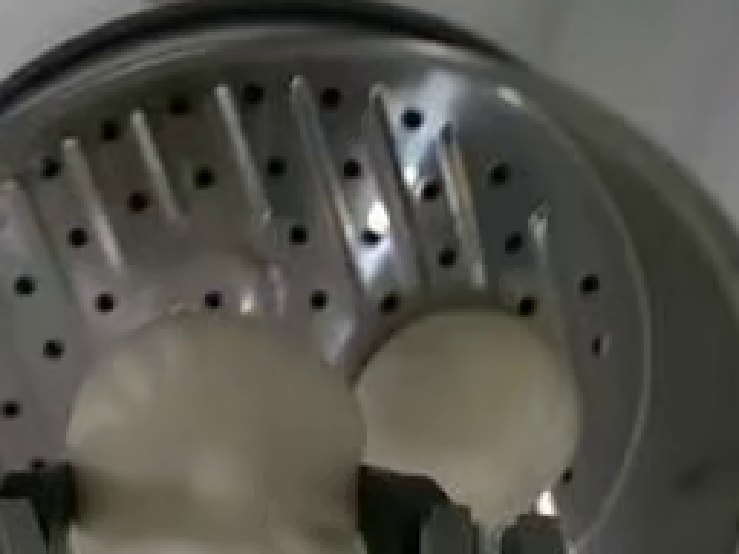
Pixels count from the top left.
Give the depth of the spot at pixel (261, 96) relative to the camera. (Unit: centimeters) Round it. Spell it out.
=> Thirty centimetres
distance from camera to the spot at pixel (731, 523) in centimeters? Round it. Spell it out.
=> Thirty-four centimetres
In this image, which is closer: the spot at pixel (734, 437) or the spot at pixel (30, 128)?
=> The spot at pixel (30, 128)
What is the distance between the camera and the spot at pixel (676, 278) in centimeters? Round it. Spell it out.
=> Thirty-three centimetres
